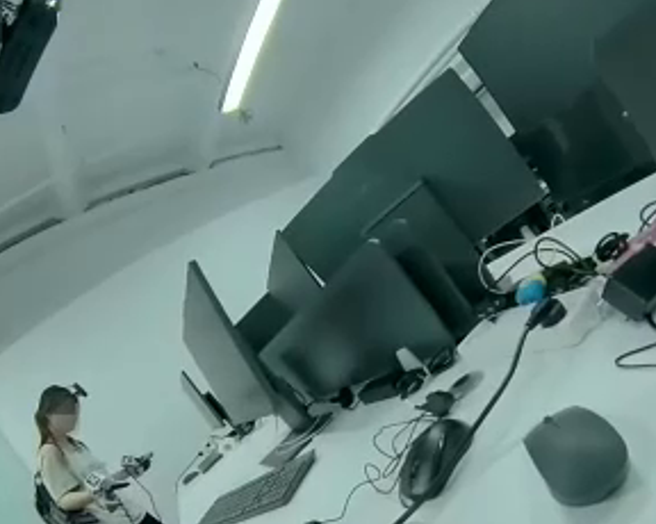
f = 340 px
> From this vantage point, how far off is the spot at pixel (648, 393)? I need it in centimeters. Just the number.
18.1
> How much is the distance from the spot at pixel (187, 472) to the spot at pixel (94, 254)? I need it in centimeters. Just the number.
227.6
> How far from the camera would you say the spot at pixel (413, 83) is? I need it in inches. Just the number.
112.2
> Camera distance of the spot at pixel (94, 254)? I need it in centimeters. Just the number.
300.3
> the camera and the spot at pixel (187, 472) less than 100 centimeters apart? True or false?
False.
